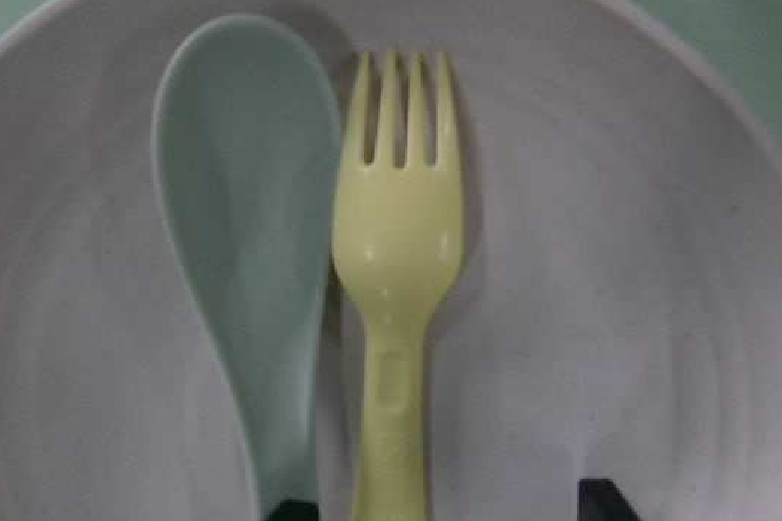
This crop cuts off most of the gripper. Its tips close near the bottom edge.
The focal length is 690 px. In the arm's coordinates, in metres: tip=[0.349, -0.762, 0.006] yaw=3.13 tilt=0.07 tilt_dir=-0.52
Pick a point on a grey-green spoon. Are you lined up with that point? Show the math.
Grey-green spoon: at (247, 125)
Where the gripper would land: (441, 516)
Offset right in the picture ≈ -0.039 m
Offset up in the picture ≈ 0.090 m
Picture right, in the arm's axes = (cos(yaw), sin(yaw)) = (cos(3.13), sin(3.13)) = (-1.000, 0.012)
Picture up, in the arm's axes = (-sin(yaw), cos(yaw)) = (-0.012, -1.000)
Move = offset right × picture right + offset up × picture up = -0.039 × (-1.000, 0.012) + 0.090 × (-0.012, -1.000) = (0.038, -0.090) m
New position = tip + move = (0.349, -0.762) + (0.038, -0.090) = (0.387, -0.852) m
Distance to move = √(0.038² + (-0.090)²) = 0.098 m
Lined up (within 0.02 m)? 0.098 ≥ 0.02, so no
